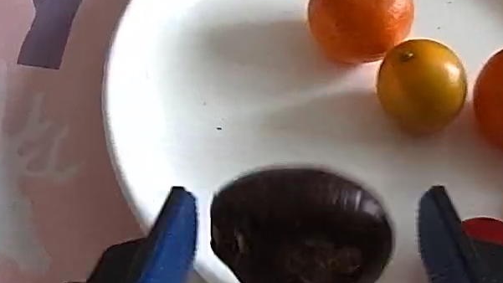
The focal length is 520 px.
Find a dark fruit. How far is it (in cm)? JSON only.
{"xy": [302, 239], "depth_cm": 11.1}
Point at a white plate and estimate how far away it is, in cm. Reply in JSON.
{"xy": [162, 57], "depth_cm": 20.9}
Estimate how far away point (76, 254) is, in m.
0.17
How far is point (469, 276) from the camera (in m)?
0.09
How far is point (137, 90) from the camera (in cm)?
18.9
